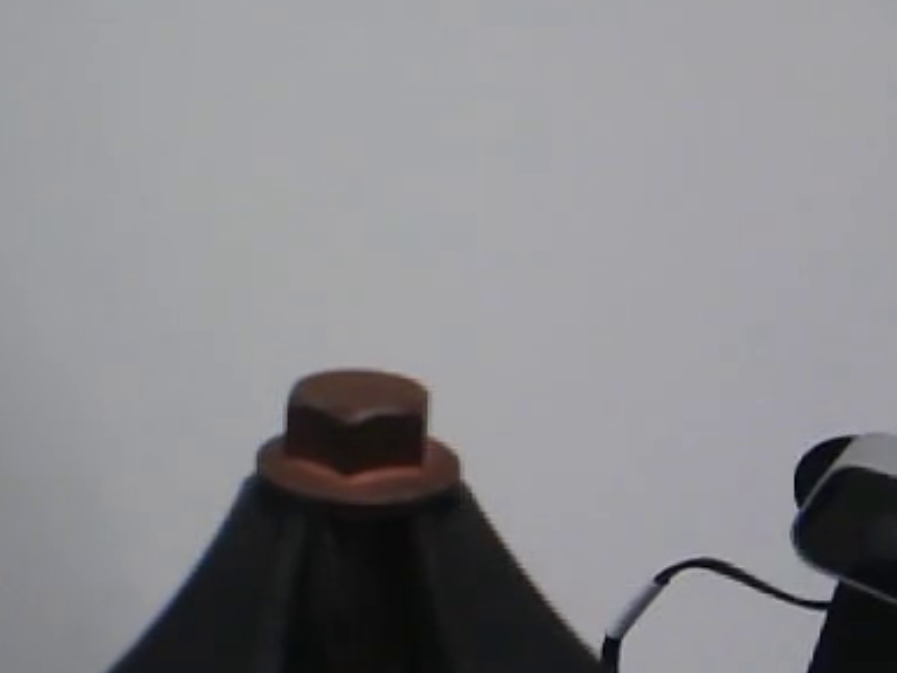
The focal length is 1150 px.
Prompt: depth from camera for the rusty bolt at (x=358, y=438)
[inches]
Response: The rusty bolt at (x=358, y=438) sits about 4.3 in away.

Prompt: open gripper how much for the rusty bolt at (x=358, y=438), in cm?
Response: Somewhere near 1.4 cm.

